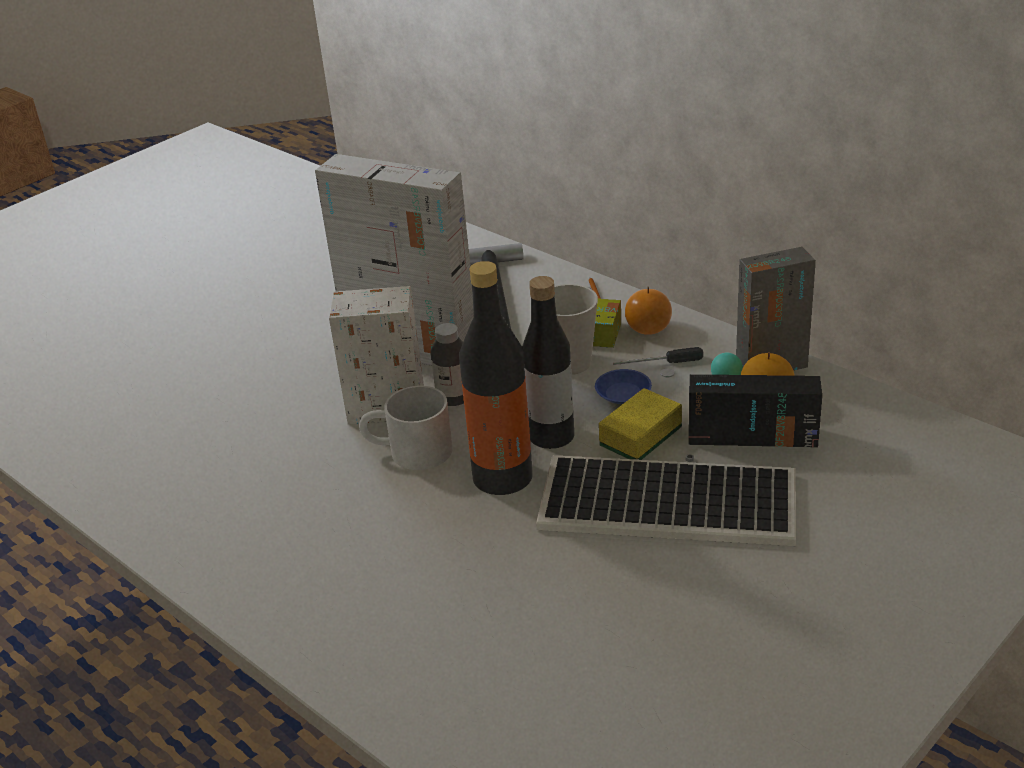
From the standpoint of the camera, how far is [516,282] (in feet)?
6.614

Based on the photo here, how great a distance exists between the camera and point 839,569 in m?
1.451

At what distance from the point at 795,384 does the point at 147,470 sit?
838 millimetres

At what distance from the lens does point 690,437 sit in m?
1.646

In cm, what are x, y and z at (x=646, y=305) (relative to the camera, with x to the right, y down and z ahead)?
(19.0, -11.1, 183.0)

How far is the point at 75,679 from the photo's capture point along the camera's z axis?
263.3 centimetres

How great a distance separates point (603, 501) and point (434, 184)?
467 mm

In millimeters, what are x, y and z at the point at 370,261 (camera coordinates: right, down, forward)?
(-195, -169, 1782)

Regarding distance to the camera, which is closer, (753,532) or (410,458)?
(753,532)

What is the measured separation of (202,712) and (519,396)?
1.338 meters

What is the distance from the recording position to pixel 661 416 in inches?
64.76

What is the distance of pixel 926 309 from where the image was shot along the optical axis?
6.628 ft

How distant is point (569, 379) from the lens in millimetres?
1625

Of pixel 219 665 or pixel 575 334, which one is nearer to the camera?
pixel 575 334

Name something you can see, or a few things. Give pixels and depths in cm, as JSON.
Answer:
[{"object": "bottle", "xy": [447, 363], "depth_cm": 171.8}]

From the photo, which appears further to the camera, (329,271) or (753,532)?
(329,271)

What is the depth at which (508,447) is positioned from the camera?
155.8 cm

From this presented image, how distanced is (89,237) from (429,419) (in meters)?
0.940
